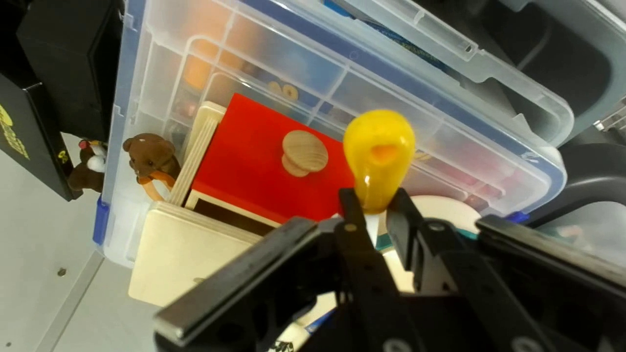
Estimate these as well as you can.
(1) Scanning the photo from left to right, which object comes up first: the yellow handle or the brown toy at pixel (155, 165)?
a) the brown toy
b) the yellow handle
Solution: a
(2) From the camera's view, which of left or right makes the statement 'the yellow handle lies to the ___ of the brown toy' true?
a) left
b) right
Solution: b
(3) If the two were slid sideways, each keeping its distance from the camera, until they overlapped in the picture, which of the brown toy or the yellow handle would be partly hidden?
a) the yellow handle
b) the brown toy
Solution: b
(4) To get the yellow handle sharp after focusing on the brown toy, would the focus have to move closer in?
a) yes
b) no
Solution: a
